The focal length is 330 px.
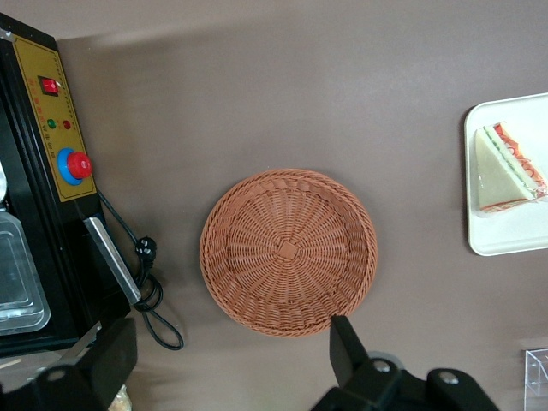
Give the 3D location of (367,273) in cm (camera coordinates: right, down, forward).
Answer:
(15.1, 10.5, 55.0)

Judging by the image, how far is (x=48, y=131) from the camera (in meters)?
0.470

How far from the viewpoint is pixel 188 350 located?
0.652m

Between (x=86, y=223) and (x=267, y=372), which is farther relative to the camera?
(x=267, y=372)

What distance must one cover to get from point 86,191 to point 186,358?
0.369 metres

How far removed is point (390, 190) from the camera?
1.900ft

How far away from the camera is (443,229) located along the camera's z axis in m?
0.592

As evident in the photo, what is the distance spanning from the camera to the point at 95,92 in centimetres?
55.5

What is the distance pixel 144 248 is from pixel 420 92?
1.768ft

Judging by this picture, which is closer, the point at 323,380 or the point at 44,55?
the point at 44,55

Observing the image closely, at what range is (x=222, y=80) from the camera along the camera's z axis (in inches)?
21.56

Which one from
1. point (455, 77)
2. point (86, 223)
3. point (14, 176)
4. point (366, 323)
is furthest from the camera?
point (366, 323)

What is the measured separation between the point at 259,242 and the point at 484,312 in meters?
0.443

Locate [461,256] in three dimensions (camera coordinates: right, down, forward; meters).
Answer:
(0.338, 0.085, 0.601)

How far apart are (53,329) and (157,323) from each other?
17.9 cm

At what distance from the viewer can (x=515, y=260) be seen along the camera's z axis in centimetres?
60.0

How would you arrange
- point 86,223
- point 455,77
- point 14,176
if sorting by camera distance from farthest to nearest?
point 455,77 > point 86,223 > point 14,176

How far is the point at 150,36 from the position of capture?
21.12 inches

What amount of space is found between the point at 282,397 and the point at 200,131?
21.44 inches

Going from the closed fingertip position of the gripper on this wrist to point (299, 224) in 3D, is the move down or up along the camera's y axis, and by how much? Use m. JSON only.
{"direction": "up", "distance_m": 0.027}

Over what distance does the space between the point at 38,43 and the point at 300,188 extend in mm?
448

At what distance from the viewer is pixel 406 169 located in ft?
1.875

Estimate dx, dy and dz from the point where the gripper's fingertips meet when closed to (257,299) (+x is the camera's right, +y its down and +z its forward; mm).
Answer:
(-23, 110, 442)

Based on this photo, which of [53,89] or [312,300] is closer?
[53,89]

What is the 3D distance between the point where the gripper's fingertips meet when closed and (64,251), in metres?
0.425

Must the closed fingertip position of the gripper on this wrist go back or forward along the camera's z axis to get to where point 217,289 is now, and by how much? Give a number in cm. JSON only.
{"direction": "forward", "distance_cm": 40.3}

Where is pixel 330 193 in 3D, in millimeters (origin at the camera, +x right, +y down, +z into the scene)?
(86, -27, 535)
